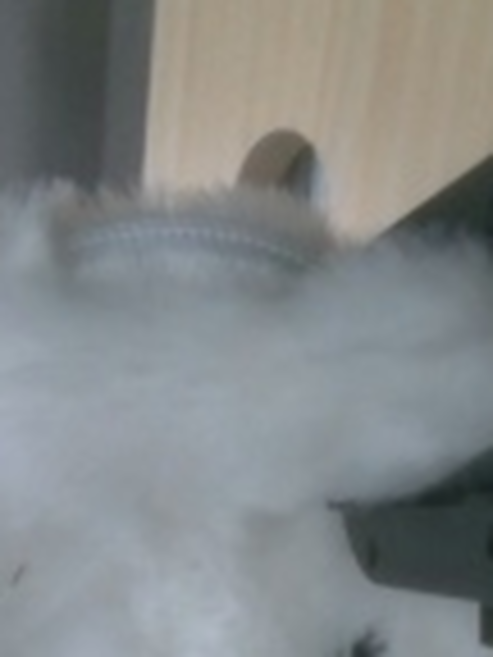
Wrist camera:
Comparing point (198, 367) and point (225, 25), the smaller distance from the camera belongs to point (198, 367).
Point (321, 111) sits 29 cm from the camera.
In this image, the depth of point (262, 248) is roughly 7 cm.
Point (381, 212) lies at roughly 27 cm from the camera.
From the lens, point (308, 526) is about 10 cm away.
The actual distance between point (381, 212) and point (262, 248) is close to 20 cm.
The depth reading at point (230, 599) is 10 cm.
